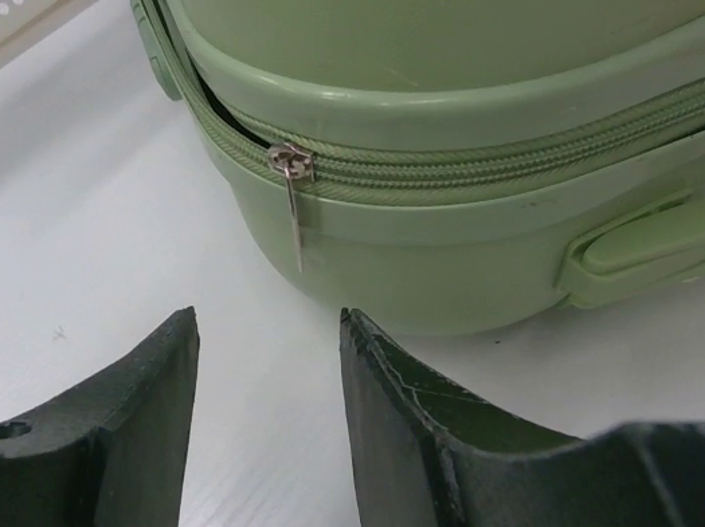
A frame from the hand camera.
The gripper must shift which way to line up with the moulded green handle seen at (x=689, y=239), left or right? Right
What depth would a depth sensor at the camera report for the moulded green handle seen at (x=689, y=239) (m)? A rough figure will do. 0.16 m
